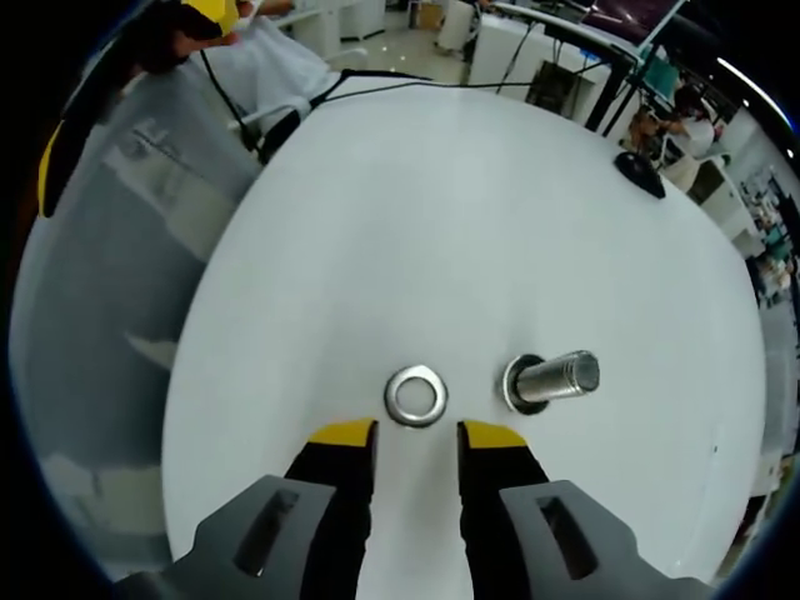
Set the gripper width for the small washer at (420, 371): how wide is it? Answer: Approx. 3.5 centimetres.
